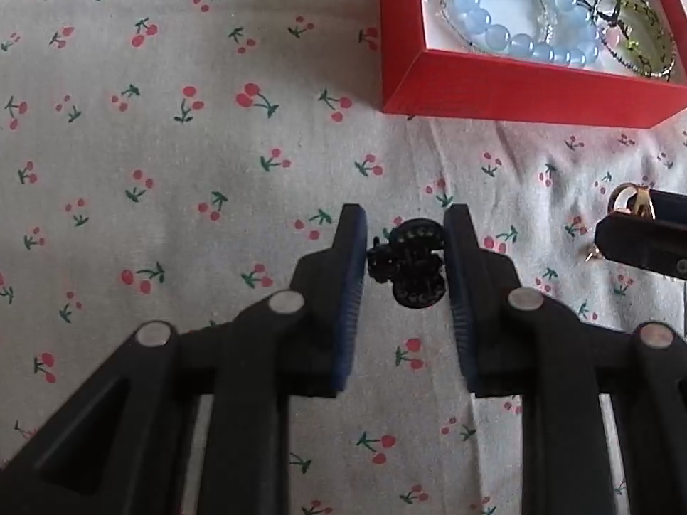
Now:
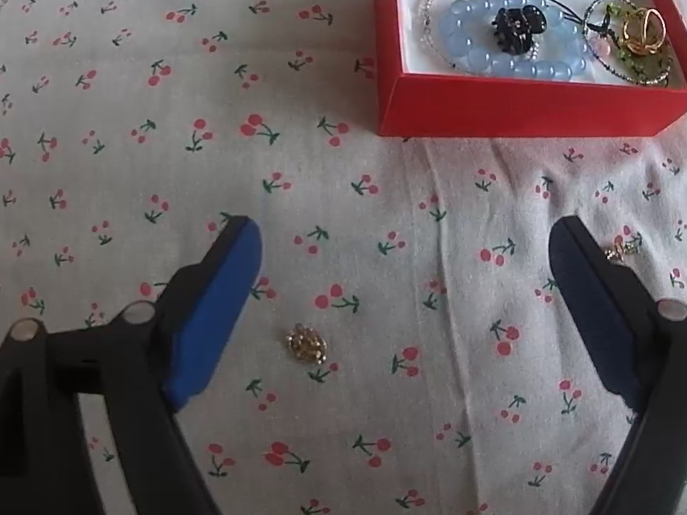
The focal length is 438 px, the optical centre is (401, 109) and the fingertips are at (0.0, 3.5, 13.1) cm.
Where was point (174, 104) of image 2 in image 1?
[161, 68]
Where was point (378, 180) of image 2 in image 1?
[383, 160]
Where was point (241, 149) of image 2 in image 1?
[236, 121]
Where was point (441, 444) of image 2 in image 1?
[447, 438]
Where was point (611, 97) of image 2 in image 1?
[617, 87]
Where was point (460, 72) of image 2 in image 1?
[477, 51]
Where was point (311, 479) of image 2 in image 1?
[312, 479]
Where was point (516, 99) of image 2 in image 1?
[531, 84]
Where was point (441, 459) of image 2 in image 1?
[446, 453]
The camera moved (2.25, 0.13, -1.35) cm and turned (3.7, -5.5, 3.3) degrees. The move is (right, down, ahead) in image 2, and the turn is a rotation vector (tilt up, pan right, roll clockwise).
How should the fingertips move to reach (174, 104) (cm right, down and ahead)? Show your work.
Match in image 1: (161, 68)
Lens distortion: significant, but it mostly cancels in the depth
With the camera's turn undone = (161, 68) rotated by (-3.7, 5.5, -3.3) degrees = (213, 110)
Parallax in x = 213 − 174 = 39 px
Pixels from centre = 213 − 401 = -188 px
Depth = (focal length × move right − pixels from centre × move ahead) / parallax = (438 × 2.25 − (-188) × (-1.35)) / 39 = (985.5 − 253.8) / 39 = 731.7 / 39 = 18.8 cm
Right of the camera ≈ -10.8 cm
Down from the camera ≈ -0.2 cm
From the fingertips = (right, down, depth) − fingertips = (-10.8, -0.2, 18.8) − (0.0, 3.5, 13.1) = (-10.8, -3.7, 5.7) cm
Would closing now pinch that exact spot? no
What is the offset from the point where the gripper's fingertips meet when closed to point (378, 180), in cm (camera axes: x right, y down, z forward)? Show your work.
Match in image 1: (383, 160)
Lens distortion: small
With the camera's turn undone = (383, 160) rotated by (-3.7, 5.5, -3.3) degrees = (429, 189)
Parallax in x = 429 − 378 = 51 px
Pixels from centre = 429 − 401 = 28 px
Depth = (focal length × move right − pixels from centre × move ahead) / parallax = (438 × 2.25 − 28 × (-1.35)) / 51 = (985.5 − (-37.8)) / 51 = 1023.3 / 51 = 20.1 cm
Right of the camera = (x − centre x) × depth / focal length = (378 − 401) × 20.1 / 438 = -1.1 cm
Down from the camera = (y − centre y) × depth / focal length = (180 − 109) × 20.1 / 438 = 3.3 cm
From the fingertips = (right, down, depth) − fingertips = (-1.1, 3.3, 20.1) − (0.0, 3.5, 13.1) = (-1.1, -0.2, 7.0) cm
Would closing now pinch that exact spot? no
